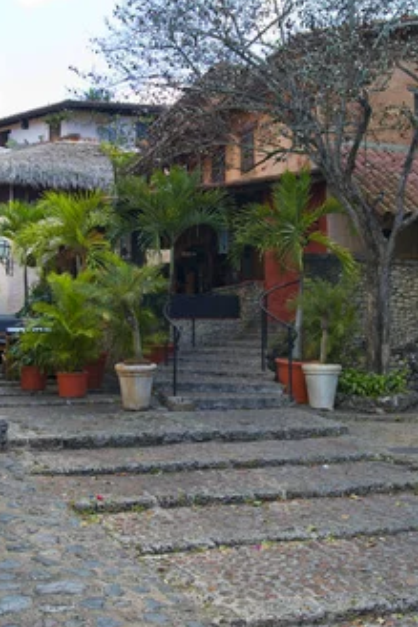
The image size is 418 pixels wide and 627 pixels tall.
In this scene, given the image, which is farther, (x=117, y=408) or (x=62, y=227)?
(x=62, y=227)

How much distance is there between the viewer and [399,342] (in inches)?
566

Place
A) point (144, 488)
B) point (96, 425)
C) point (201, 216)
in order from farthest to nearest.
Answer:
point (201, 216) → point (96, 425) → point (144, 488)

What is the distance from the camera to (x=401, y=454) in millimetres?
8185

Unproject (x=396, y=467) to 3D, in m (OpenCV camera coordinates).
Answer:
(1.80, 1.49, 7.70)

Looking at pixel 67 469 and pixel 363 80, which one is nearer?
pixel 67 469

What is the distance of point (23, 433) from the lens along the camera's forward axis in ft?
26.5

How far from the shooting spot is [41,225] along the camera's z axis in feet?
42.5

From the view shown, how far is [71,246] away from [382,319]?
5.15 meters

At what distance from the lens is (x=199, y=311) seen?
56.0 ft

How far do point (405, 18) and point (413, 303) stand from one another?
5145mm

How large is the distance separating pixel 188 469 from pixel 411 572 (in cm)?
289

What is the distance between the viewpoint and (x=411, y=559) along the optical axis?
4.95 meters

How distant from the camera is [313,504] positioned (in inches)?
249

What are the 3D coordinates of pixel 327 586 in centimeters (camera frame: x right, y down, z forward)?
(65, 149, 437)

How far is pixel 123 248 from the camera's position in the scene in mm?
17583

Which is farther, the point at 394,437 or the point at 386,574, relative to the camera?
the point at 394,437

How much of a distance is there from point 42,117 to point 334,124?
2218cm

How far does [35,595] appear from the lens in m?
3.86

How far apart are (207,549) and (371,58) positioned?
858 centimetres

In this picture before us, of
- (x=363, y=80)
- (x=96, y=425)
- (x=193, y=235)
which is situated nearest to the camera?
(x=96, y=425)

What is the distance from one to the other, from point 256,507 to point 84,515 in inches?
53.0

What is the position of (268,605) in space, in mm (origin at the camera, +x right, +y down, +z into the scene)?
(298, 1472, 4034)
